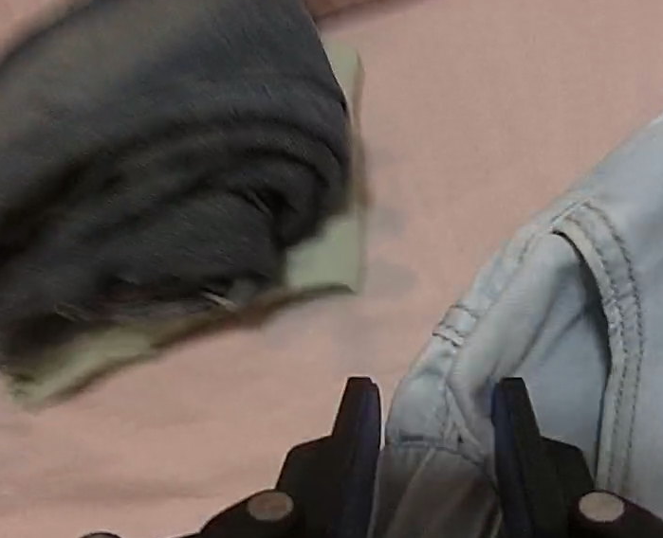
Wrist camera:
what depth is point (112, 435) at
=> 0.274 meters
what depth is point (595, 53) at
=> 0.271 meters
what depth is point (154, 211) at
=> 0.234 meters
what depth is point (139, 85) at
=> 0.236 meters
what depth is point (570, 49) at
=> 0.280 meters
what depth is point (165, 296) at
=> 0.260 meters
